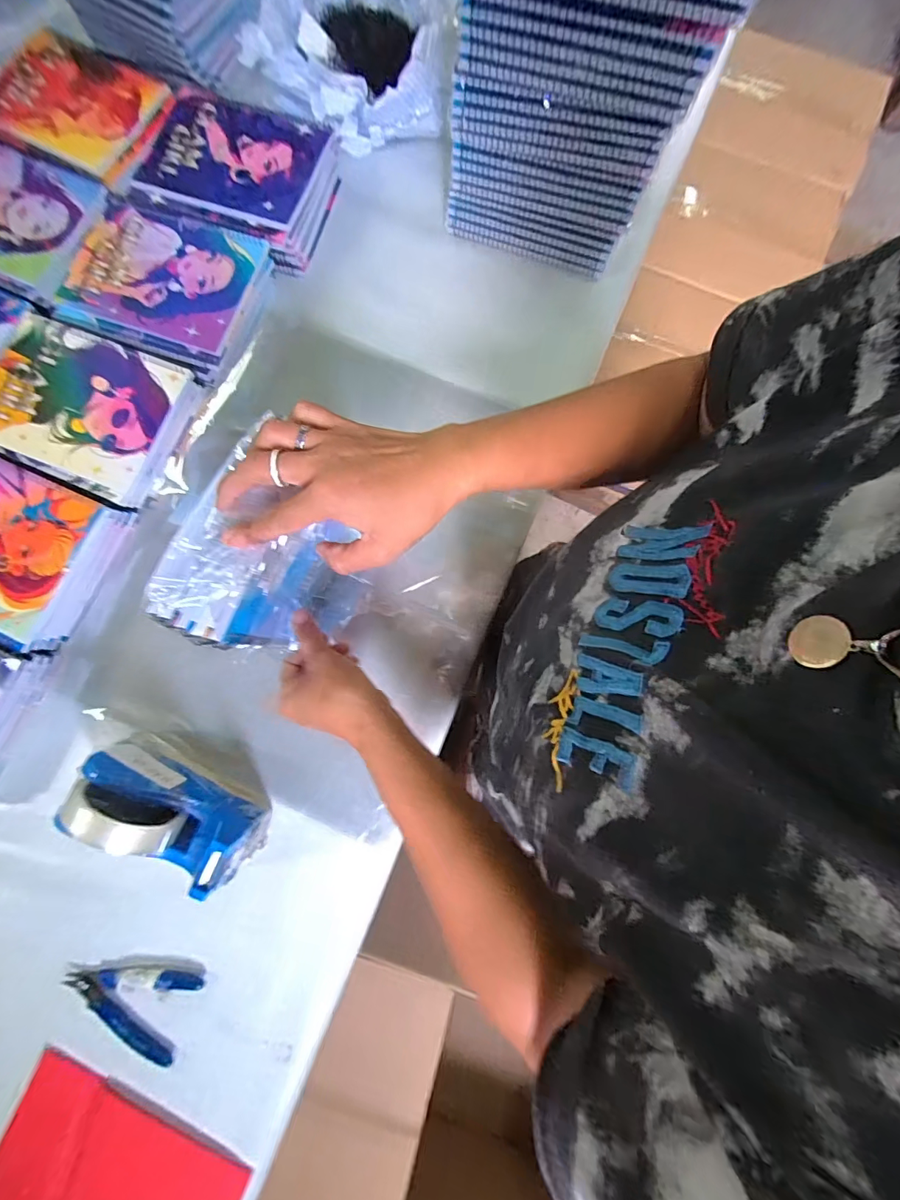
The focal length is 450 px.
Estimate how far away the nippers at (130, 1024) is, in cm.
40.7
